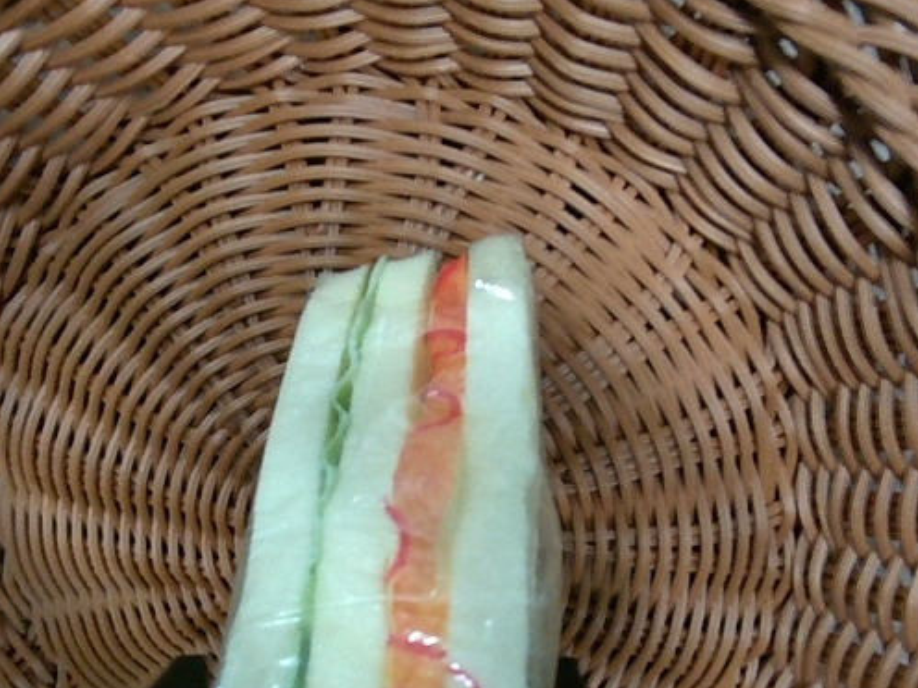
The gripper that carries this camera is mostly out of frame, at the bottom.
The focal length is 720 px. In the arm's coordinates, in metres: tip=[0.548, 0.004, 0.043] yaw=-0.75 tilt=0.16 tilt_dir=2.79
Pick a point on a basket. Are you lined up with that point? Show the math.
Basket: pixel (58, 367)
Spot straight below the gripper: (403, 619)
Offset right in the picture ≈ -0.092 m
Offset up in the picture ≈ 0.068 m
Picture right, in the arm's axes = (cos(yaw), sin(yaw)) = (cos(-0.75), sin(-0.75)) = (0.732, -0.682)
Picture up, in the arm's axes = (-sin(yaw), cos(yaw)) = (0.682, 0.732)
Move = offset right × picture right + offset up × picture up = -0.092 × (0.732, -0.682) + 0.068 × (0.682, 0.732) = (-0.021, 0.113) m
Target = tip + move = (0.548, 0.004) + (-0.021, 0.113) = (0.527, 0.117) m
Length of the move = √((-0.021)² + 0.113²) = 0.115 m
Lined up (within 0.02 m)? 0.115 ≥ 0.02, so no
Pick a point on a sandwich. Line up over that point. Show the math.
Sandwich: pixel (391, 589)
Spot straight below the gripper: (403, 619)
Offset right in the picture ≈ 0.014 m
Offset up in the picture ≈ 0.044 m
Picture right, in the arm's axes = (cos(yaw), sin(yaw)) = (cos(-0.75), sin(-0.75)) = (0.732, -0.682)
Picture up, in the arm's axes = (-sin(yaw), cos(yaw)) = (0.682, 0.732)
Move = offset right × picture right + offset up × picture up = 0.014 × (0.732, -0.682) + 0.044 × (0.682, 0.732) = (0.040, 0.023) m
Target = tip + move = (0.548, 0.004) + (0.040, 0.023) = (0.588, 0.027) m
Length of the move = √(0.040² + 0.023²) = 0.046 m
Lined up before moving (within 0.02 m)? 0.046 ≥ 0.02, so no
